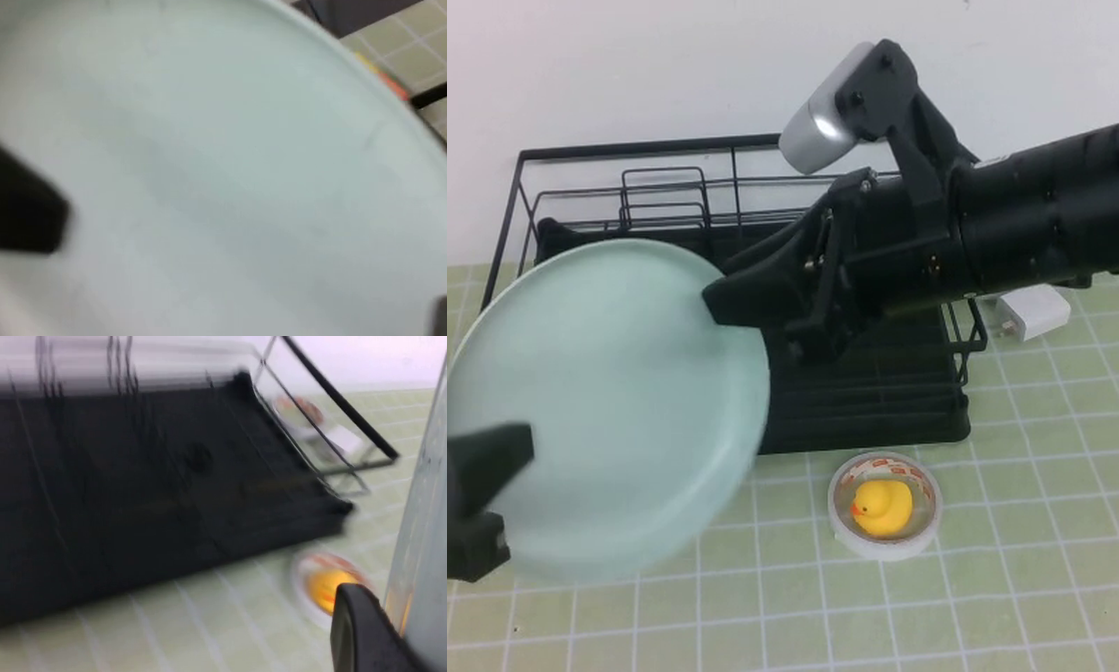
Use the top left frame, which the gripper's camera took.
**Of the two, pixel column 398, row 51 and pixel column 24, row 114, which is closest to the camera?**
pixel column 24, row 114

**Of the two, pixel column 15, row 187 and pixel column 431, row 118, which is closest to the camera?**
pixel column 15, row 187

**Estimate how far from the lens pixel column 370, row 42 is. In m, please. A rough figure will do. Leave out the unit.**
0.62

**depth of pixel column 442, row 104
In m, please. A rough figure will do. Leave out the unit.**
0.55

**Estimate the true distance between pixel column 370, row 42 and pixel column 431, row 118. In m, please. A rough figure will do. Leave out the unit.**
0.11

